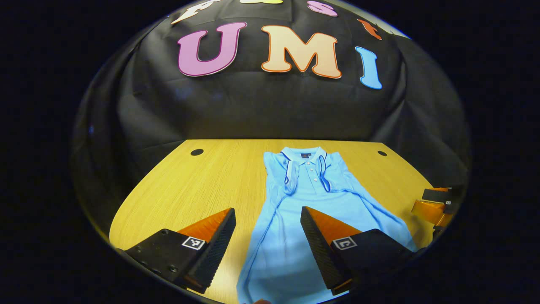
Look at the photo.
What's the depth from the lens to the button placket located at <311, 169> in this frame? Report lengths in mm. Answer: 371 millimetres
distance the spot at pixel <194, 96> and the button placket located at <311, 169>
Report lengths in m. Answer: 0.528 metres
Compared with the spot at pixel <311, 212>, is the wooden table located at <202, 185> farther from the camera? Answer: yes
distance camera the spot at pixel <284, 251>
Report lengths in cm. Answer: 16.1 centimetres
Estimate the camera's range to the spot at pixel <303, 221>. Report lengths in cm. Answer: 12.7 centimetres
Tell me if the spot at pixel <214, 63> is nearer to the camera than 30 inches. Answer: yes
